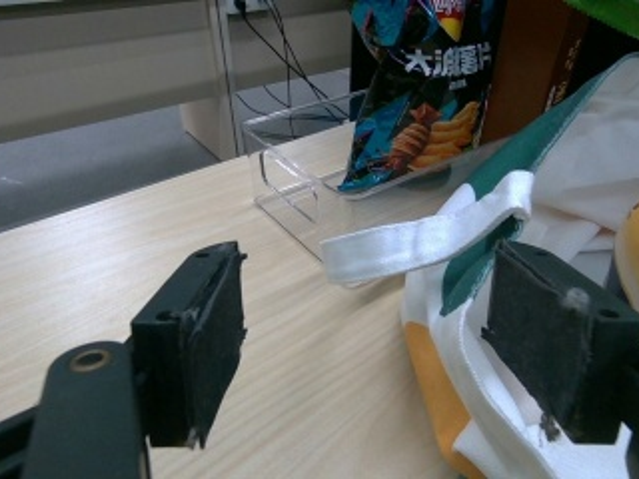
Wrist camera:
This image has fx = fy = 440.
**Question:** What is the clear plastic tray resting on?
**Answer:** The clear plastic tray is on the light wooden table.

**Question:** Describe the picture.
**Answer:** A black gripper reaches over a light wooden table toward a white, green and orange fabric item with a white strap, with a chip bag in a clear tray behind it.

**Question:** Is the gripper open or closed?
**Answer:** The gripper is open.

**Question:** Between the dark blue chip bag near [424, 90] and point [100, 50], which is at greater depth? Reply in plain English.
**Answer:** That's point [100, 50].

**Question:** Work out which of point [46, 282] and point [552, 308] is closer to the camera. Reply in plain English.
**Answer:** Point [552, 308] is closest.

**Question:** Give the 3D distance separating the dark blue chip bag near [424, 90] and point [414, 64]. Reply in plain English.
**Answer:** That's roughly 2.2cm.

